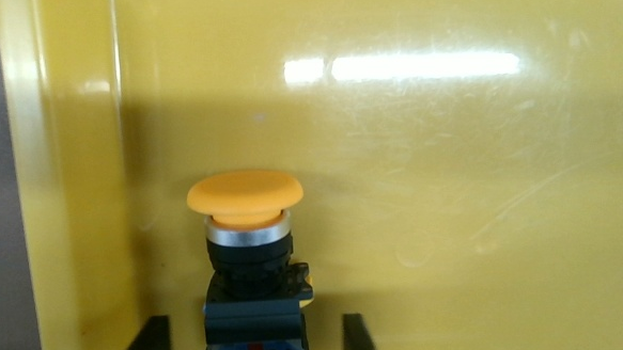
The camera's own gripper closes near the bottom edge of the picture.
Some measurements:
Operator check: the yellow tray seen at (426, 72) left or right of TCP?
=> Right.
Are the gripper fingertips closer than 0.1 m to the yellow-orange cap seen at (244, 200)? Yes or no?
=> Yes.
